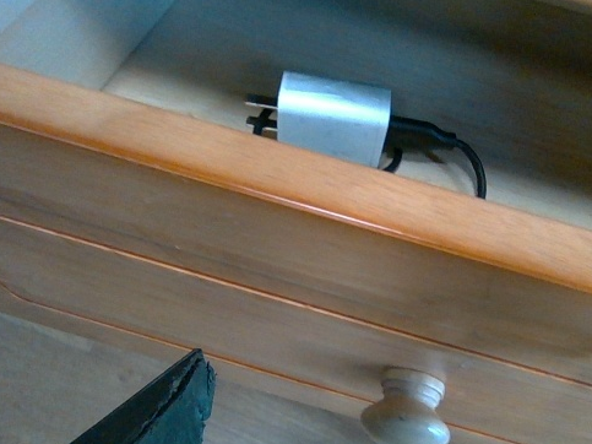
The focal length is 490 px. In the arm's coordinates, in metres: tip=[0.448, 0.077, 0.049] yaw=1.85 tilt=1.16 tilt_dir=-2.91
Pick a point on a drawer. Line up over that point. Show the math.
Drawer: at (129, 211)
Going straight down, the gripper lands at: (373, 414)
Gap right in the picture ≈ -0.056 m
Gap up in the picture ≈ 0.022 m
Picture right, in the arm's axes = (cos(yaw), sin(yaw)) = (cos(1.85), sin(1.85)) = (-0.276, 0.961)
Picture up, in the arm's axes = (-sin(yaw), cos(yaw)) = (-0.961, -0.276)
Move = gap right · picture right + gap up · picture up = -0.056 · (-0.276, 0.961) + 0.022 · (-0.961, -0.276) = (-0.006, -0.060) m
New position = tip + move = (0.448, 0.077) + (-0.006, -0.060) = (0.442, 0.017) m
Distance to move = √((-0.006)² + (-0.060)²) = 0.060 m
Lined up already (within 0.02 m)? 0.060 ≥ 0.02, so no
